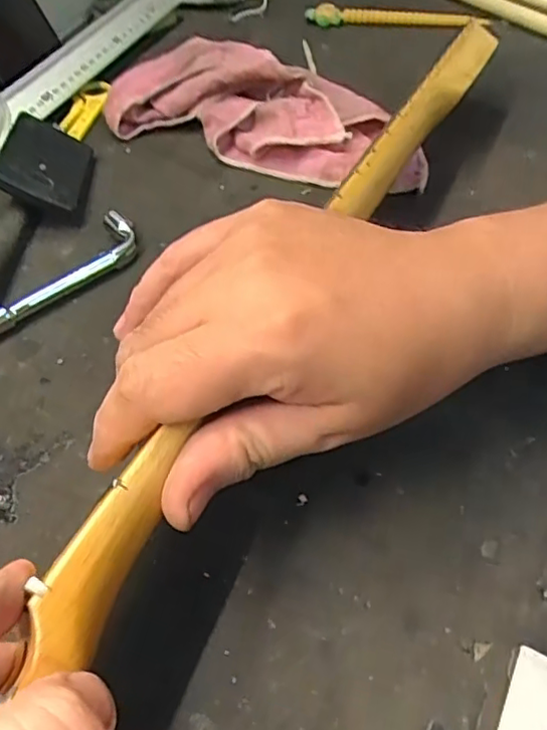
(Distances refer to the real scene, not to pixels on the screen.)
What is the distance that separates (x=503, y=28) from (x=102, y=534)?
586 millimetres

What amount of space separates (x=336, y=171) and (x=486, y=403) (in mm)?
196

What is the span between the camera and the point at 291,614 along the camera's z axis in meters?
0.235

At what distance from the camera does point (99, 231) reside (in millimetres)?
375

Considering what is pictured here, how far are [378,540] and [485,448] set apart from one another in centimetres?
7.1

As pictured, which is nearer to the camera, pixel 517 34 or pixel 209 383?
pixel 209 383

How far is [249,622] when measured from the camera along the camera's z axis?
23.2cm

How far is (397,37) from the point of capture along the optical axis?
1.944 feet

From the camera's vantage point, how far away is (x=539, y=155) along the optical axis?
450mm

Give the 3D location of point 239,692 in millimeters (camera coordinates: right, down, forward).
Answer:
(-12, 118, 216)

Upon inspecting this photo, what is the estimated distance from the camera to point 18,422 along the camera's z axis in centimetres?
28.8

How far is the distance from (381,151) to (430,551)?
205 mm

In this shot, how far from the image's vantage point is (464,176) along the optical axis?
41.5 centimetres

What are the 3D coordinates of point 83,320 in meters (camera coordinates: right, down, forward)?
(-0.103, -0.024, 0.331)

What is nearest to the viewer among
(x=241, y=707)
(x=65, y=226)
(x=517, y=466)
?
(x=241, y=707)

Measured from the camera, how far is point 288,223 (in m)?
0.223

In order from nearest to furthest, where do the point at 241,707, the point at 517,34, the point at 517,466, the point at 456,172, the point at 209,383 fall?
the point at 209,383 < the point at 241,707 < the point at 517,466 < the point at 456,172 < the point at 517,34

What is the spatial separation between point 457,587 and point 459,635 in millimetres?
19

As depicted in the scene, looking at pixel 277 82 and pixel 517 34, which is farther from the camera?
pixel 517 34

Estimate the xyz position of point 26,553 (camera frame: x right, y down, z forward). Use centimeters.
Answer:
(-10.2, 7.8, 24.8)

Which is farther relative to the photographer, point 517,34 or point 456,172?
point 517,34

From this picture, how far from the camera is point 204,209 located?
0.408m

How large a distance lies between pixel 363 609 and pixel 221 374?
0.116m
